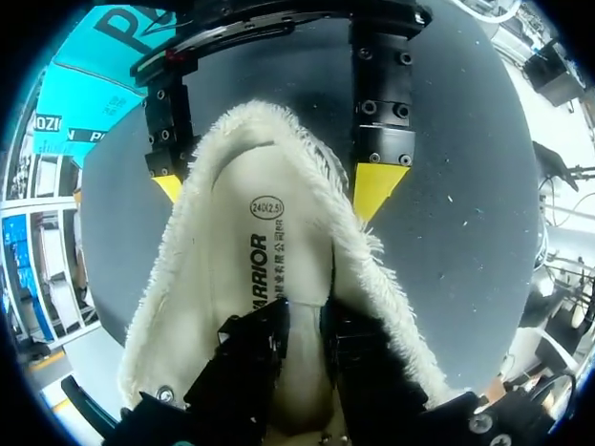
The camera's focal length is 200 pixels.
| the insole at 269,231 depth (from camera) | 3.9 inches |
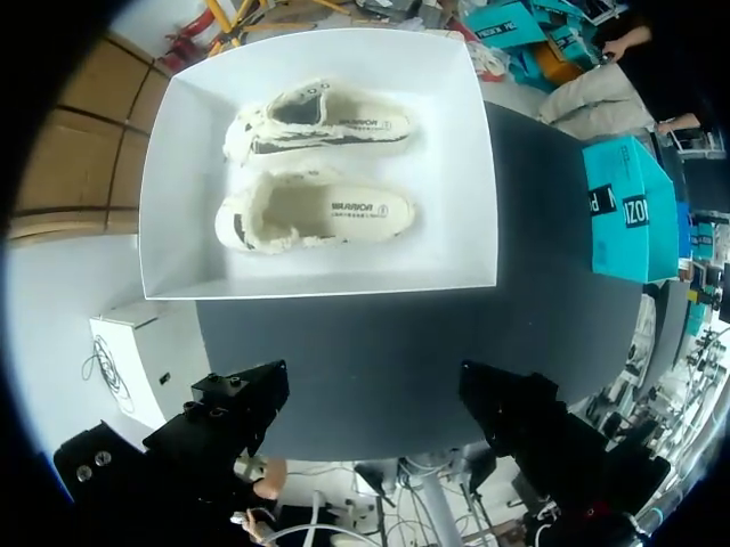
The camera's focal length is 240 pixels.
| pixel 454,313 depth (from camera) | 13.7 inches |
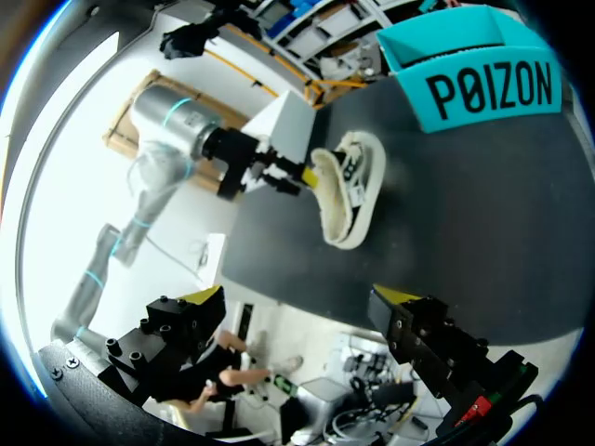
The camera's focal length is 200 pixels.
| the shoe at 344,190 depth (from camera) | 12.9 inches |
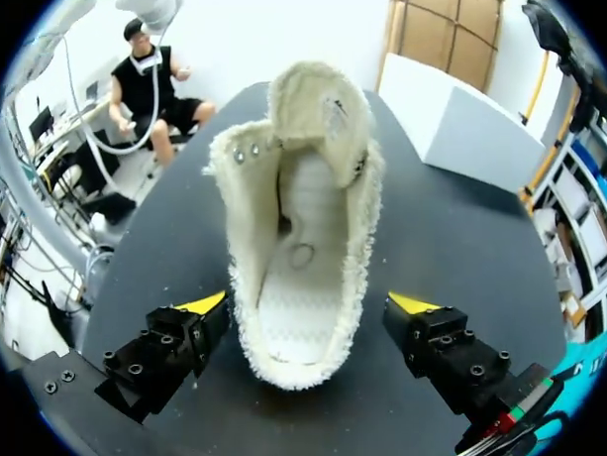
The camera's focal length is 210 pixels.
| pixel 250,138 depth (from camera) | 5.1 inches |
